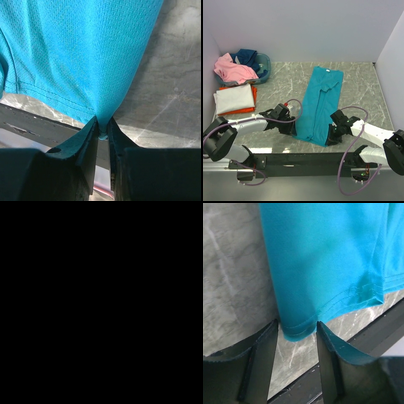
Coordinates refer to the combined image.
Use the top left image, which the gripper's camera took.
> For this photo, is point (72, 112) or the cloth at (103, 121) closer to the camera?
the cloth at (103, 121)
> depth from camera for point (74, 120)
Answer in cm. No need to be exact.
19 centimeters
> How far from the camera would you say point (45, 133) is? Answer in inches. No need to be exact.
11 inches
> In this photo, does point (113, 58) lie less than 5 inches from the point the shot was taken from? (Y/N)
Y
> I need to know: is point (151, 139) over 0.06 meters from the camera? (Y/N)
Y
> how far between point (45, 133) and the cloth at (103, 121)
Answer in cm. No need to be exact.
18 centimeters
